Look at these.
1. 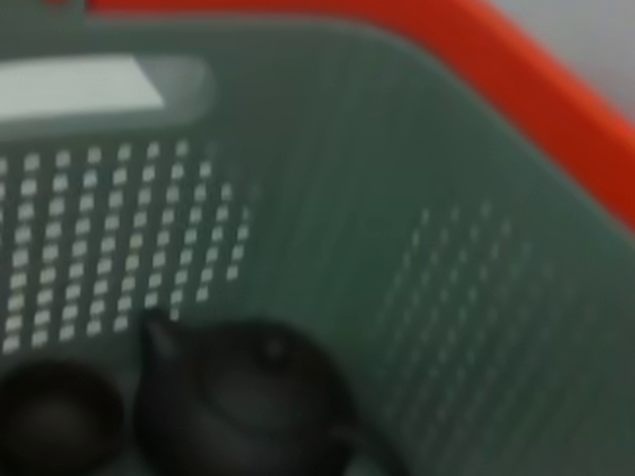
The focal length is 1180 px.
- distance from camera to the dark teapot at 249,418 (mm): 427
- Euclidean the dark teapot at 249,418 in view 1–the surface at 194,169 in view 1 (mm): 91
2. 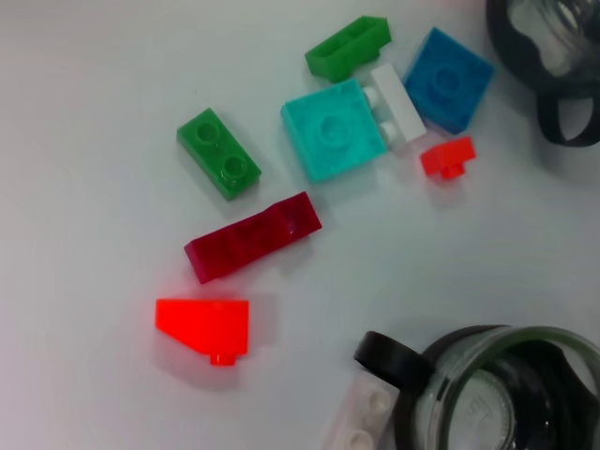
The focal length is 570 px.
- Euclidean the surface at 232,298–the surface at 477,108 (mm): 131
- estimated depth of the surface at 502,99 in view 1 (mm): 390
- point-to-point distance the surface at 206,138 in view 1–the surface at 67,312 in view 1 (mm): 84
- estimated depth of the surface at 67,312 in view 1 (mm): 438
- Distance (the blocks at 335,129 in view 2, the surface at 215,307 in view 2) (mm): 81
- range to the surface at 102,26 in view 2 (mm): 212
